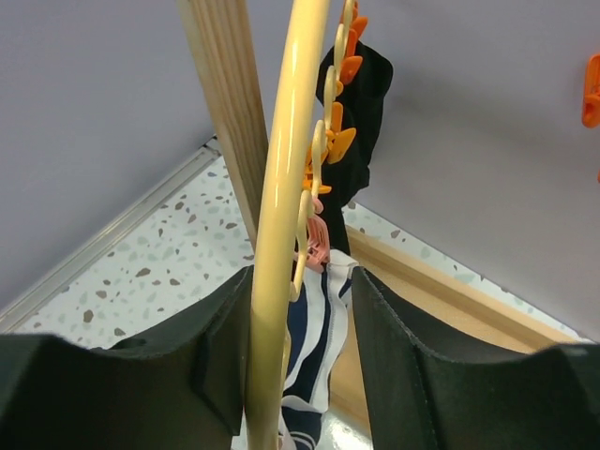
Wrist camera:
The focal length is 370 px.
Where along the depth axis is the point at (x=180, y=241), counting from the camera (centimetres)? Digits only. Answer: 63.5
Let me know the depth of the point at (x=41, y=254). [centimetres] Digits only. Answer: 63.1
Estimate the distance between the camera and the point at (x=207, y=14). [centimetres] Digits only. Answer: 22.6
What is the distance between the point at (x=233, y=381) and the point at (x=180, y=241), measured point to point (centimetres)? Digits only. Answer: 56.2
